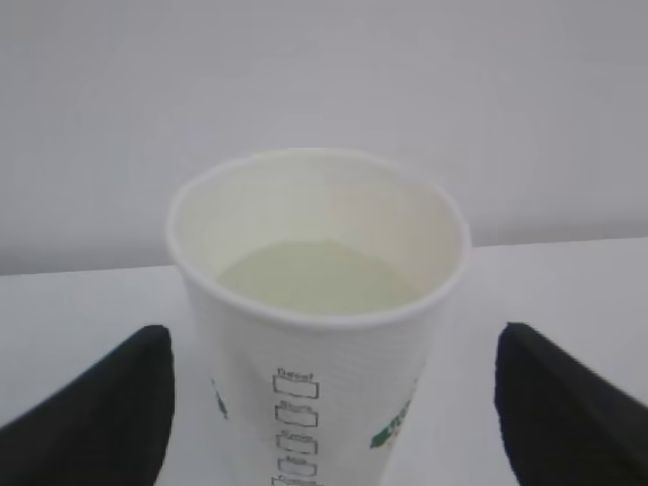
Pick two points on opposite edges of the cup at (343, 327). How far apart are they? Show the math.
Real size ≈ 11.1 cm
Edge pixels: (291, 150), (385, 464)
Size in pixels = √((385 − 291)² + (464 − 150)²) = 328 px
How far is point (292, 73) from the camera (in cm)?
29.2
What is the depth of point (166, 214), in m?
0.34
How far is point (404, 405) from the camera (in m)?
0.17
